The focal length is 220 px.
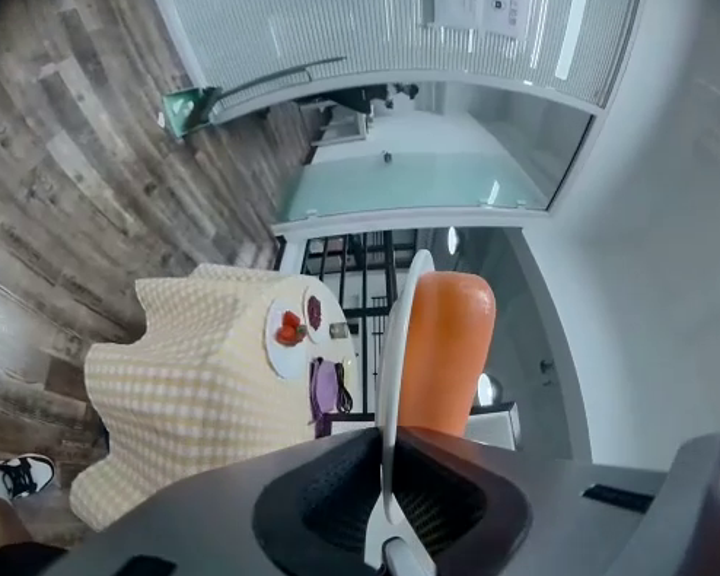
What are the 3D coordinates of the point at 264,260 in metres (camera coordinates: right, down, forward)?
(-0.697, -0.211, 1.588)

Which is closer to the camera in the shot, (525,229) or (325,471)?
(325,471)

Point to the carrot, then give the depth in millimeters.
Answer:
(445, 355), 100 millimeters

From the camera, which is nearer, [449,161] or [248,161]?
[248,161]

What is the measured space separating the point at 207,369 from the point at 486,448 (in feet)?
0.90

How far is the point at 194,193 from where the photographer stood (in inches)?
37.24

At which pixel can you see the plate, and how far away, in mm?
(397, 384), 90 mm

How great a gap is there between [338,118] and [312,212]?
2460mm

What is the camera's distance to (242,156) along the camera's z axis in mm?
1319

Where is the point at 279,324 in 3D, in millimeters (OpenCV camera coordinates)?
(-137, 59, 363)

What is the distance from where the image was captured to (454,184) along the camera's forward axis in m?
1.59

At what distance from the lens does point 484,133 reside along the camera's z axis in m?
2.21

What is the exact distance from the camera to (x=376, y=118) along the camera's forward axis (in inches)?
110.88

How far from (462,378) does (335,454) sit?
73mm

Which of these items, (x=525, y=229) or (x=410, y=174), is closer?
(x=525, y=229)

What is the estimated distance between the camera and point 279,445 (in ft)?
0.98

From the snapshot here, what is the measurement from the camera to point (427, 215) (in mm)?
1513

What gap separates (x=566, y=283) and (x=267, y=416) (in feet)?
5.77

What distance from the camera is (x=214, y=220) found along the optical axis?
109.7 centimetres
